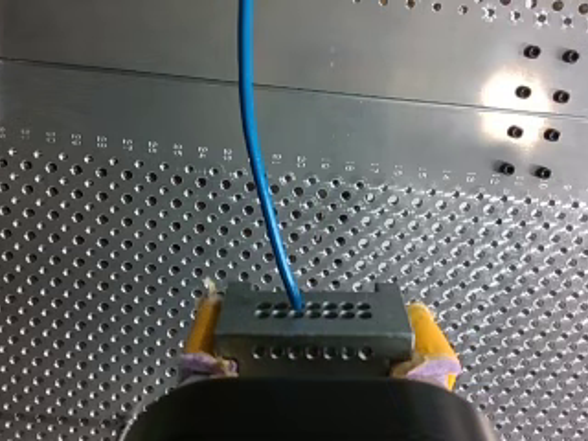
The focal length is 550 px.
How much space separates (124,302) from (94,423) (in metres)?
0.131

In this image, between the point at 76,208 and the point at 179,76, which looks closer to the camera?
the point at 179,76

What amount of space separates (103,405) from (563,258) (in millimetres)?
435

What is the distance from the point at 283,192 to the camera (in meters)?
0.457

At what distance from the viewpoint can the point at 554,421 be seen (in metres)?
0.518

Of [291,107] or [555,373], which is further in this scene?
[555,373]

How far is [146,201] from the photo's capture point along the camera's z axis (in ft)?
1.511

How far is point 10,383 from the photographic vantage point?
0.511 m

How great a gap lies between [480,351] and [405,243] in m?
0.127

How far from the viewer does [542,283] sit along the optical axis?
0.479 metres

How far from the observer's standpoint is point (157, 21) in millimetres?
421

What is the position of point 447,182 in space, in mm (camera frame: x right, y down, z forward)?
(126, -31, 452)

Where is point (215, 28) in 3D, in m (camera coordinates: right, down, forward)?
(-0.058, -0.144, 0.422)

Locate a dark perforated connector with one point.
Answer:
(311, 318)

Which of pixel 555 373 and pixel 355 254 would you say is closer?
pixel 355 254

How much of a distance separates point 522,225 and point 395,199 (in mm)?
109

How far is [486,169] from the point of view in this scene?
1.473ft

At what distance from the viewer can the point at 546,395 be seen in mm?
509

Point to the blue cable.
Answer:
(260, 173)
